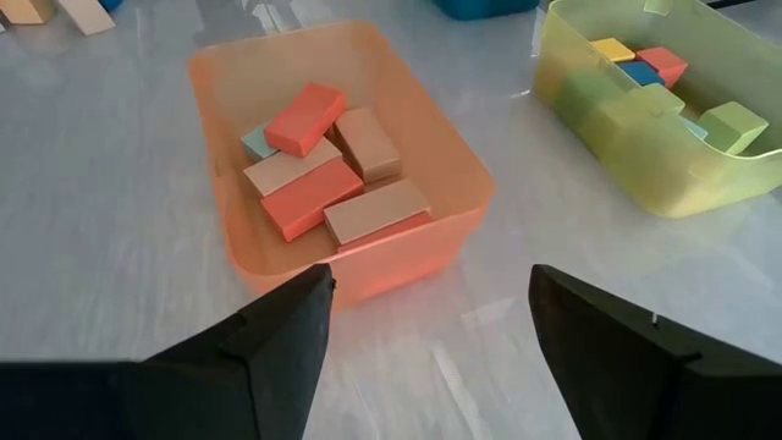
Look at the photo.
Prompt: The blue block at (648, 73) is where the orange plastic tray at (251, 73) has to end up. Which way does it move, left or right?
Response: Right.

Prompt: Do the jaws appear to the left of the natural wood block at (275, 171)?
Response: No.

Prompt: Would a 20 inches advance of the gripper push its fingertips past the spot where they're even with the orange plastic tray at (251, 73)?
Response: Yes.

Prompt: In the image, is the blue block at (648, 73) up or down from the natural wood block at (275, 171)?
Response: Up.

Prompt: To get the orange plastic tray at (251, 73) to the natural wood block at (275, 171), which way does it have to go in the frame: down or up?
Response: Down.

